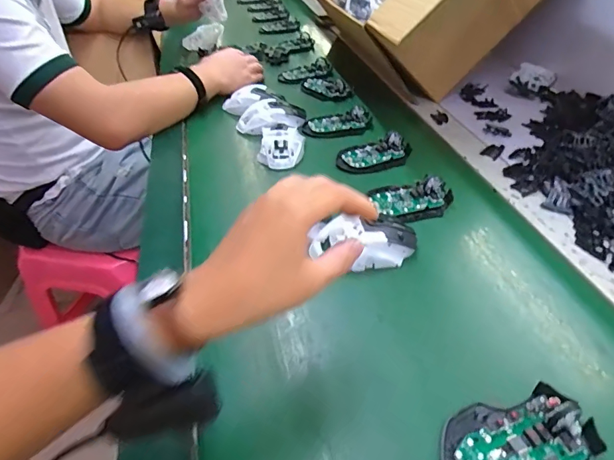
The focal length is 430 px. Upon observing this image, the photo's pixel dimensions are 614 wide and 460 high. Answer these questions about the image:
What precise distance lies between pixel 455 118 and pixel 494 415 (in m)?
0.522

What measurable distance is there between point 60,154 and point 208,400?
0.683m

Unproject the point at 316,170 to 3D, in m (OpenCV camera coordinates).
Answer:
(0.013, -0.084, 0.609)

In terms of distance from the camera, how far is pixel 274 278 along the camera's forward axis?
25.5cm

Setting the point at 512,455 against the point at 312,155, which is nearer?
the point at 512,455

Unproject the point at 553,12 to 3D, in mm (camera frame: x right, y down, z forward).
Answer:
(446, -393, 773)

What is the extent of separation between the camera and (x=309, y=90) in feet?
2.686

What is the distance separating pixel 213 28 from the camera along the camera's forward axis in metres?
1.061

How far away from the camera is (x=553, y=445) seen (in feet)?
0.988

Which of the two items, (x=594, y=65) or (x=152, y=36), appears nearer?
(x=594, y=65)

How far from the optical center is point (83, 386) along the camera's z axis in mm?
247

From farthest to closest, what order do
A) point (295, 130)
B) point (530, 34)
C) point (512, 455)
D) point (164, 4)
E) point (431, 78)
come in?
point (164, 4) > point (530, 34) > point (431, 78) > point (295, 130) > point (512, 455)

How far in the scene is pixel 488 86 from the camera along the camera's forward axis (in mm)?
825

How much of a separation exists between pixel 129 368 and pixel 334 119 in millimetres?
555

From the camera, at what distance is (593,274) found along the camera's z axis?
43.9cm

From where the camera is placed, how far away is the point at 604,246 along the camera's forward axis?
1.532 ft

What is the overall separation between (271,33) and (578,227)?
903 mm

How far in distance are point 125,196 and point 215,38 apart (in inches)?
18.59

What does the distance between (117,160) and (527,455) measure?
80.7 centimetres

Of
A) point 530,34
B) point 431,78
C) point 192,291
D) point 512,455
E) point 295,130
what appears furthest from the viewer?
point 530,34

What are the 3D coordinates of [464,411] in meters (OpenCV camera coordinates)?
(0.121, 0.140, 0.327)

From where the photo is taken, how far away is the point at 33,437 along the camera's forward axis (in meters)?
0.244
